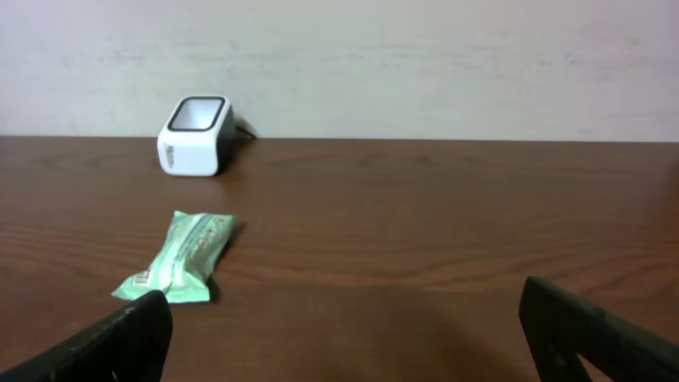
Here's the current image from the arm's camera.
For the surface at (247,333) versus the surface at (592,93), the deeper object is the surface at (592,93).
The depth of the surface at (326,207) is forty-two centimetres.
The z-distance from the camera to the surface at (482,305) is twenty-nine centimetres.
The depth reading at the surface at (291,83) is fifty-five centimetres.
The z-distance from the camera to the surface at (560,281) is thirty centimetres.
